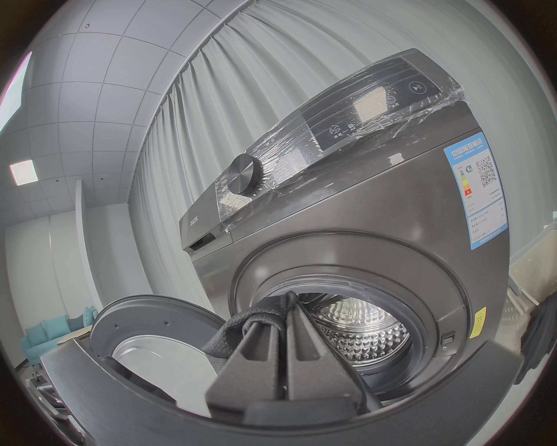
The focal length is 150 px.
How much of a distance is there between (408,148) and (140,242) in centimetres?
413.6

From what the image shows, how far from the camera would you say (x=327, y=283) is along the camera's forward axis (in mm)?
188

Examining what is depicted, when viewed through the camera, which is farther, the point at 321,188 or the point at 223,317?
the point at 223,317

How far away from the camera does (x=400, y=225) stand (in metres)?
0.13

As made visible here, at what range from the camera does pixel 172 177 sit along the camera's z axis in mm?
1315

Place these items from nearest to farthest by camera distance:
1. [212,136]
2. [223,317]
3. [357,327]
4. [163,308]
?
[163,308] < [223,317] < [357,327] < [212,136]

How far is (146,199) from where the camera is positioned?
198.0 cm

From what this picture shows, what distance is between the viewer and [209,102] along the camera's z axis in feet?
3.14

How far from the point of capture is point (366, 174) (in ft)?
0.45

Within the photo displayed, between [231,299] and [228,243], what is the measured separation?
0.14 meters

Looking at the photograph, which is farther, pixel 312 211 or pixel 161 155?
pixel 161 155

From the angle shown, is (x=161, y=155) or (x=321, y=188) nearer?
(x=321, y=188)

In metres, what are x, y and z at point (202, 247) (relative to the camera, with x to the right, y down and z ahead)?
(-0.175, 0.058, 0.321)

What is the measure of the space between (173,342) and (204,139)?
4.088 feet

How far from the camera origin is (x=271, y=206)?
20.2cm

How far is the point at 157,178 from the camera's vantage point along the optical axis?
5.201 ft

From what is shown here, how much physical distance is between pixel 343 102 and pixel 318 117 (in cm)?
3.4

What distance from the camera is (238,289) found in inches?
11.55

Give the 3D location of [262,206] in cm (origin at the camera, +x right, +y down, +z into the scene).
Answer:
(-2.3, -2.2, 20.8)

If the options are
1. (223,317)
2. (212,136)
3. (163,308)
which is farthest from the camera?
(212,136)

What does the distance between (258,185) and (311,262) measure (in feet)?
0.42

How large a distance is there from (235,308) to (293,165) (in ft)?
1.07

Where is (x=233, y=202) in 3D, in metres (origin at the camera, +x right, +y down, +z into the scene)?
(-0.071, -0.032, 0.231)
